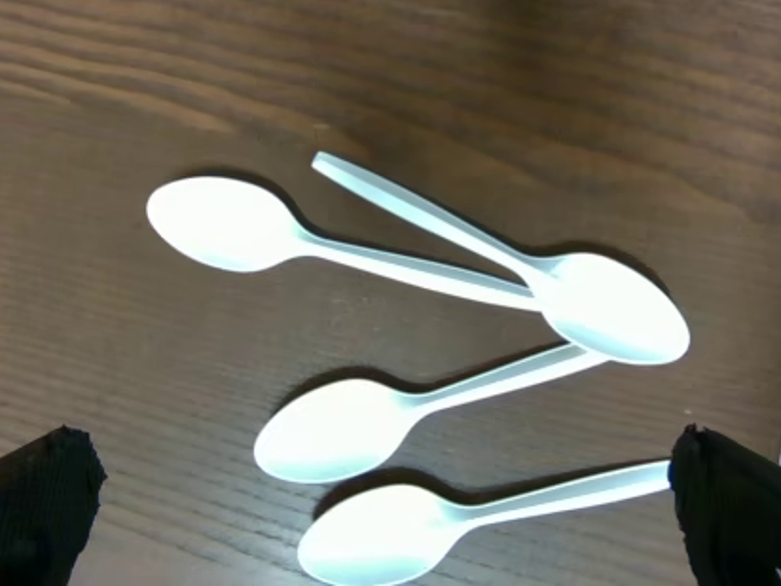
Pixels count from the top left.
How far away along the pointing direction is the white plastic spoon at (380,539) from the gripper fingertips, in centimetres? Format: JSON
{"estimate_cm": 9.9}
